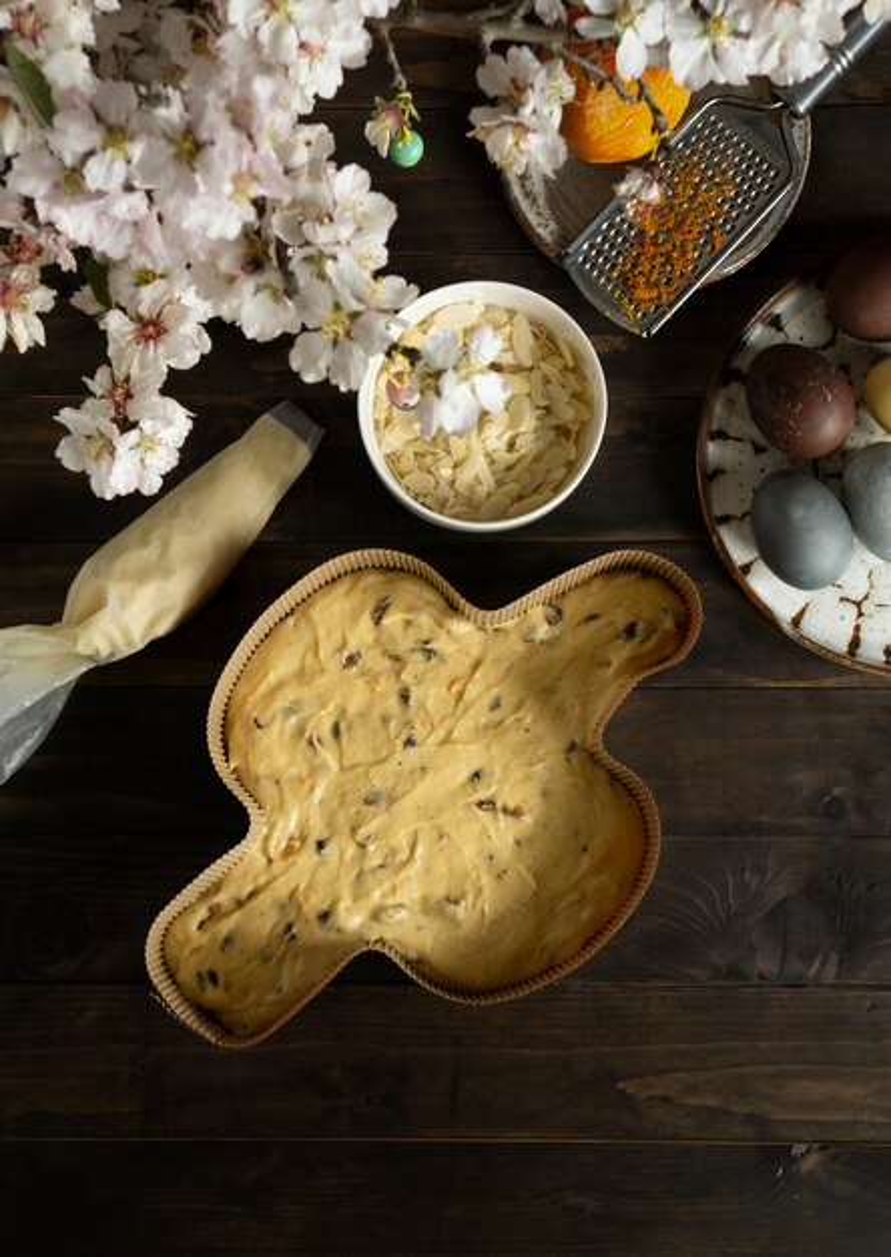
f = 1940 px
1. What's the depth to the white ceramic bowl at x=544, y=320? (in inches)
38.0
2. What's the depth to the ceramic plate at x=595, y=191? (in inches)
38.4
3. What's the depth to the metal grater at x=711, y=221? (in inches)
37.8
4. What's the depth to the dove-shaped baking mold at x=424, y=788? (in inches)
38.1
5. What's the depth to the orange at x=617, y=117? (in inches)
35.5
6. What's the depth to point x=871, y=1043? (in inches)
39.5
